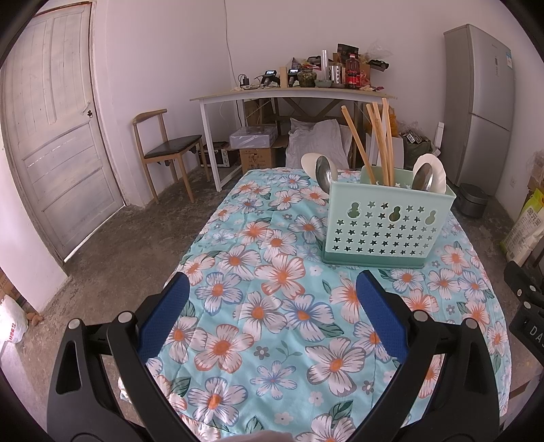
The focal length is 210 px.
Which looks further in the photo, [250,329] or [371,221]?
[371,221]

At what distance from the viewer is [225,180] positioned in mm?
1649

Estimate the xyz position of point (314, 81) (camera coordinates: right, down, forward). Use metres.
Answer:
(0.267, -0.882, 1.148)

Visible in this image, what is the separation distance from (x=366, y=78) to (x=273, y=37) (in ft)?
3.831

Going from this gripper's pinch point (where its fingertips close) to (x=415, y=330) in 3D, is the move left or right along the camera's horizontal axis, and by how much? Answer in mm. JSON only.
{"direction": "right", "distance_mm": 54}

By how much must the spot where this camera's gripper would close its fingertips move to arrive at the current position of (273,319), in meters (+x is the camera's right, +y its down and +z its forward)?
(0.000, 0.093, 0.107)

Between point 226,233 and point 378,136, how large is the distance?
0.978 ft

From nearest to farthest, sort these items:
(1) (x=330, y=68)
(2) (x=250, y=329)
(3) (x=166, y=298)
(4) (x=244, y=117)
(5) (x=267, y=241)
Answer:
(3) (x=166, y=298), (2) (x=250, y=329), (5) (x=267, y=241), (1) (x=330, y=68), (4) (x=244, y=117)

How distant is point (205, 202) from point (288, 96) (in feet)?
2.991

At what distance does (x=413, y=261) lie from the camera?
11.02 inches

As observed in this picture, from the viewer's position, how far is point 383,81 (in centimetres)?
159.6

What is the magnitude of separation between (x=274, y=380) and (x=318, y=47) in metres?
2.479

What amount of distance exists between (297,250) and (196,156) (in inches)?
76.13

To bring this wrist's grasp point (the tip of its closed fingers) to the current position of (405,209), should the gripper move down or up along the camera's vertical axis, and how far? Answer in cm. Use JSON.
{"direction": "up", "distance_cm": 4.3}

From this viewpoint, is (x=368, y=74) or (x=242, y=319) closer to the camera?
(x=242, y=319)

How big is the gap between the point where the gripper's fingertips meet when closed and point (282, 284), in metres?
0.164

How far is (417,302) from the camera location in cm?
22.8

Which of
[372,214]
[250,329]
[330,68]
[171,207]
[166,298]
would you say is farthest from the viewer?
[171,207]

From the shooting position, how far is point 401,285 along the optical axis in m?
0.259

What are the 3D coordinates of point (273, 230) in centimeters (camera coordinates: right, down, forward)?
(0.0, 2.4, 35.4)

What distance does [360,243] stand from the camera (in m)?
0.285

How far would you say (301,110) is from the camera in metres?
1.830

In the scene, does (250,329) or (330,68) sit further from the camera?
(330,68)

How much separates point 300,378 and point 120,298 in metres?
1.022

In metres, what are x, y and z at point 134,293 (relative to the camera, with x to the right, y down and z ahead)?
(-0.680, 0.377, 0.809)

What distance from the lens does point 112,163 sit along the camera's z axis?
4.173 ft

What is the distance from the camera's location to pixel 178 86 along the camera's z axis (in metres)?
1.495
